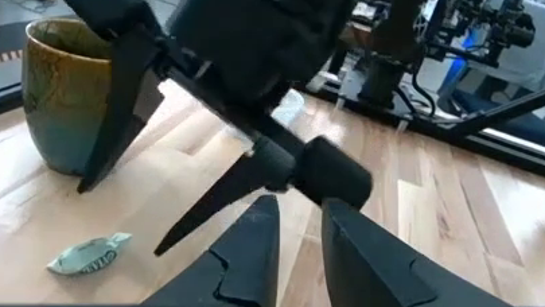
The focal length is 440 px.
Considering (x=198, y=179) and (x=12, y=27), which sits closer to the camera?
(x=198, y=179)

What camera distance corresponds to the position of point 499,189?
2.133ft

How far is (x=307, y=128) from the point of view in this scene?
0.645 meters

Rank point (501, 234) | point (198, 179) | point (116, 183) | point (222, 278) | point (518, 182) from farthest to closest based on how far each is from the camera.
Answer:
point (518, 182) → point (501, 234) → point (198, 179) → point (116, 183) → point (222, 278)

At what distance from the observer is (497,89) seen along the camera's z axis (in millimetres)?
2366

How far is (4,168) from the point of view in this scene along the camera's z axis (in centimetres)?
36.5

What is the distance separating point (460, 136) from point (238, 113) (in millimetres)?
625

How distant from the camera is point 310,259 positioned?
0.386 meters

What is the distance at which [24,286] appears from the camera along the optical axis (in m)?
0.269

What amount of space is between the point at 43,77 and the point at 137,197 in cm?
12.6

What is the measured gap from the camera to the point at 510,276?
453 millimetres

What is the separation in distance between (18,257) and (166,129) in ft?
0.839

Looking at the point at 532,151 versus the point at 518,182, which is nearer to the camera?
the point at 518,182

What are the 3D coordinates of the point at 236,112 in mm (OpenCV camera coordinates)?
(-20, -23, 239)

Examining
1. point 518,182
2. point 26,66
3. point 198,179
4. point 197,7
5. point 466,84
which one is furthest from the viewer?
point 466,84

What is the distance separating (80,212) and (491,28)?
1785mm

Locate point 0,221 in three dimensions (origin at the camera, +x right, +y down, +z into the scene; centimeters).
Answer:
(-19.7, 4.9, 31.1)

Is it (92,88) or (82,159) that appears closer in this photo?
(92,88)

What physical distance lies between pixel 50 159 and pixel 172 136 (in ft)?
0.516

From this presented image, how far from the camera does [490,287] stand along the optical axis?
427 mm

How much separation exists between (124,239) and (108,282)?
0.044 m

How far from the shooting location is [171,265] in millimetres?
325

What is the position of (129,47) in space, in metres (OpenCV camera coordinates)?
(-0.076, -0.056, 0.229)
